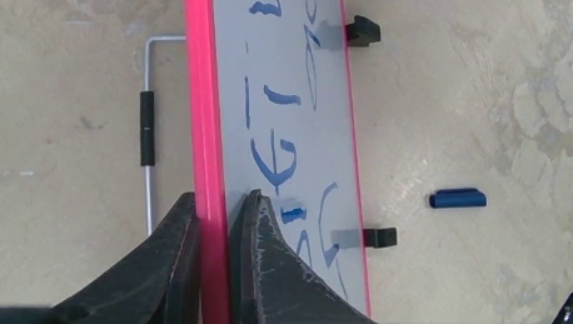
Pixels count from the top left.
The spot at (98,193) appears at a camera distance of 37.5 cm.
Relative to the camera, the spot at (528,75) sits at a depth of 44.2 cm.
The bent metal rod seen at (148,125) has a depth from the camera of 37.9 cm.
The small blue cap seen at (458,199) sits 41.6 cm from the camera.
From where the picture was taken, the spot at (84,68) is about 37.6 cm away.
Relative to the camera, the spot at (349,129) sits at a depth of 38.3 cm.
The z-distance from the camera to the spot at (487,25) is 43.7 cm.
